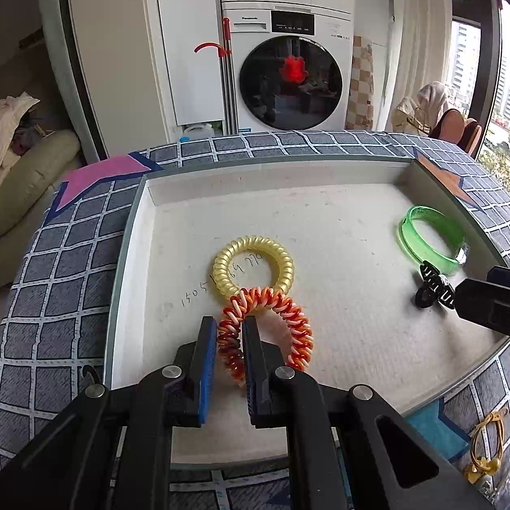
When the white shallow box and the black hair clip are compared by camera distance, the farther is the white shallow box.
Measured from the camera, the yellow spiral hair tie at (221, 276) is 0.158 meters away.
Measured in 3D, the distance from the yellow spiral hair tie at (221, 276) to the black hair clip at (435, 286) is 0.149 meters.
